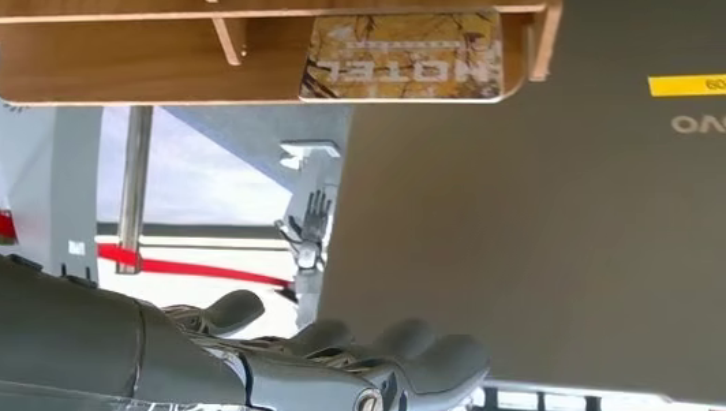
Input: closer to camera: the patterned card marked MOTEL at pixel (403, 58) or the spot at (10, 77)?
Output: patterned card marked MOTEL at pixel (403, 58)
